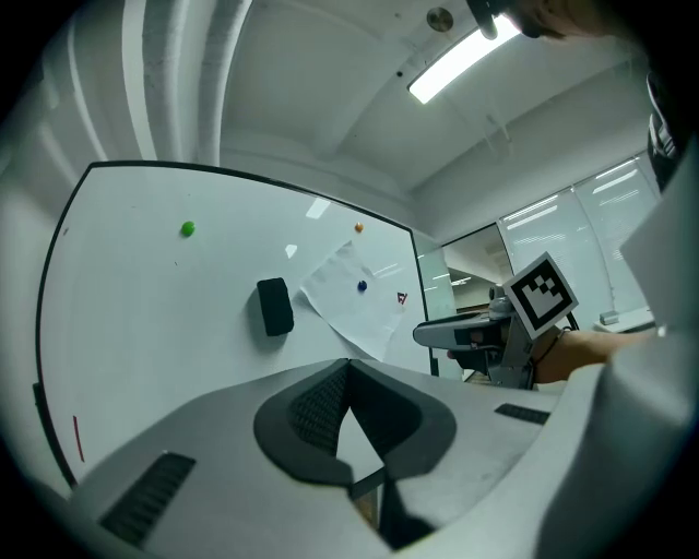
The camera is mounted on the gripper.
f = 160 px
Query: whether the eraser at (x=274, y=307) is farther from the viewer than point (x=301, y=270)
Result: No
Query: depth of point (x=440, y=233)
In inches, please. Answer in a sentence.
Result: Point (x=440, y=233) sits 97 inches from the camera.
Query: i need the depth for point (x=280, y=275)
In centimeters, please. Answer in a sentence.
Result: Looking through the camera, point (x=280, y=275) is about 36 centimeters away.
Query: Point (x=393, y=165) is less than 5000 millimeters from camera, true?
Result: Yes
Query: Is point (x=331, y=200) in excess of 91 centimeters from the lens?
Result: No
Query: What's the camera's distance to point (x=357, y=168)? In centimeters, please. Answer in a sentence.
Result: Along the camera's viewing axis, point (x=357, y=168) is 211 centimeters out.
